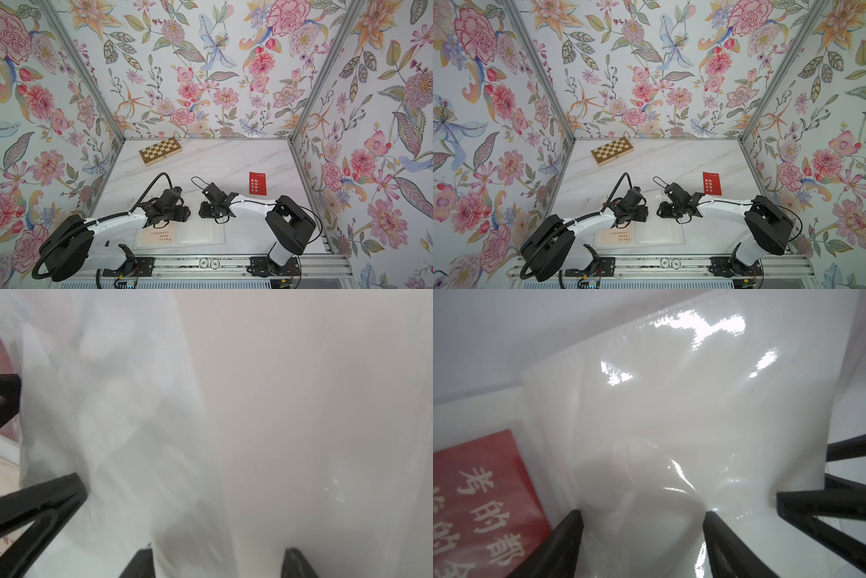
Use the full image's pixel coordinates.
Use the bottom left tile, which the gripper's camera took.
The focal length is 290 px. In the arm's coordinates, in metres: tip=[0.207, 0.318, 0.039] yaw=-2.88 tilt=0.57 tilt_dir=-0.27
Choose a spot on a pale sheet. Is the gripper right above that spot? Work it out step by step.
Pale sheet: at (349, 378)
Spot straight below the gripper: (244, 533)
Offset right in the picture ~ 0.032 m
Offset up in the picture ~ 0.058 m
Picture right, in the arm's axes = (cos(yaw), sin(yaw)) = (cos(-2.88), sin(-2.88)) = (-0.966, -0.259)
Picture up, in the arm's axes = (-sin(yaw), cos(yaw)) = (0.259, -0.966)
Move = offset right * picture right + offset up * picture up = 0.032 * (-0.966, -0.259) + 0.058 * (0.259, -0.966) = (-0.016, -0.064) m
New position = tip + move = (0.207, 0.318) + (-0.016, -0.064) = (0.191, 0.254) m
Length of the move = sqrt((-0.016)**2 + (-0.064)**2) = 0.066 m
Lined up (within 0.02 m)? 0.066 >= 0.02, so no
